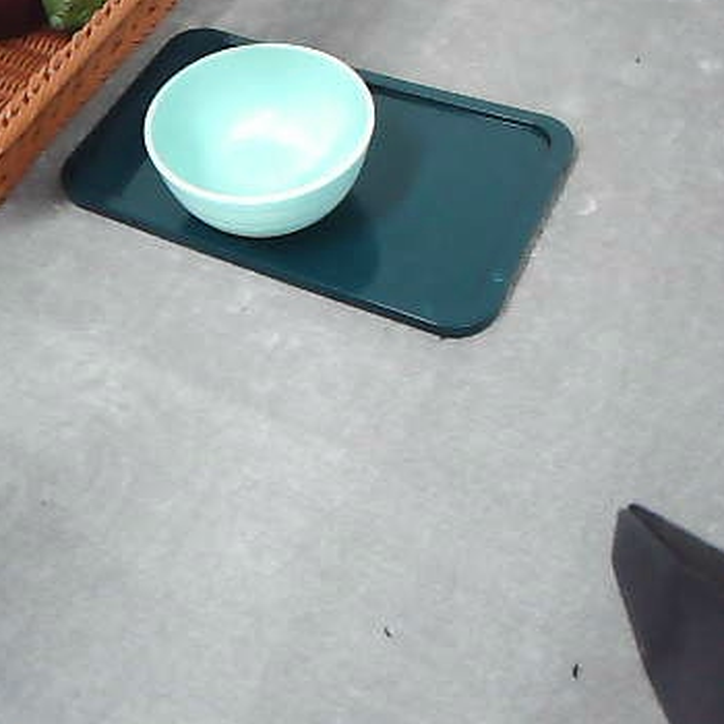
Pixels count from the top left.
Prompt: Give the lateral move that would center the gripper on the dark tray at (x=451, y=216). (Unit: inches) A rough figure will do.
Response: right by 4

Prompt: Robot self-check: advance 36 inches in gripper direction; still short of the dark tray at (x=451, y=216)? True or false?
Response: false

